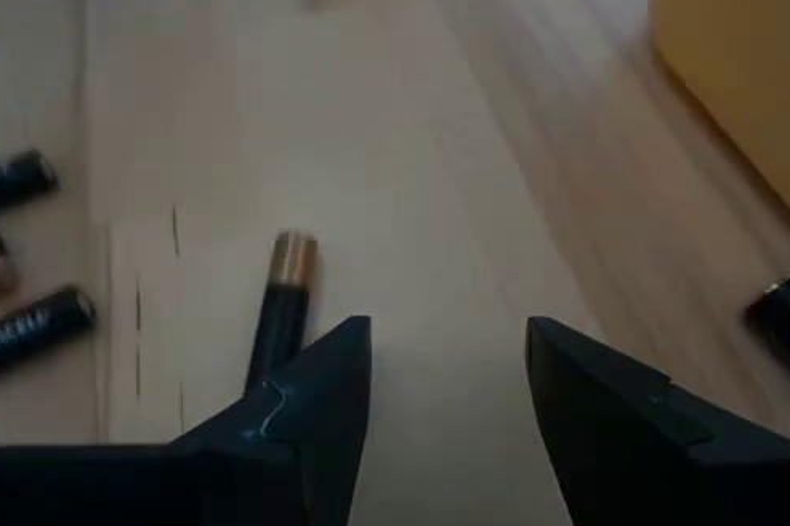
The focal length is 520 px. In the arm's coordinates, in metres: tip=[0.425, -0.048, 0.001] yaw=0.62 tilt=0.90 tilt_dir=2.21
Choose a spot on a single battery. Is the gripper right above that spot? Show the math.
Single battery: at (279, 305)
Spot straight below the gripper: (442, 353)
Gap right in the picture ~ -0.035 m
Gap up in the picture ~ 0.008 m
Picture right, in the arm's axes = (cos(yaw), sin(yaw)) = (cos(0.62), sin(0.62)) = (0.814, 0.581)
Picture up, in the arm's axes = (-sin(yaw), cos(yaw)) = (-0.581, 0.814)
Move = gap right * picture right + gap up * picture up = -0.035 * (0.814, 0.581) + 0.008 * (-0.581, 0.814) = (-0.033, -0.014) m
Goal = tip + move = (0.425, -0.048) + (-0.033, -0.014) = (0.392, -0.062) m
Distance to move = sqrt((-0.033)**2 + (-0.014)**2) = 0.036 m
Lined up (within 0.02 m)? 0.036 >= 0.02, so no
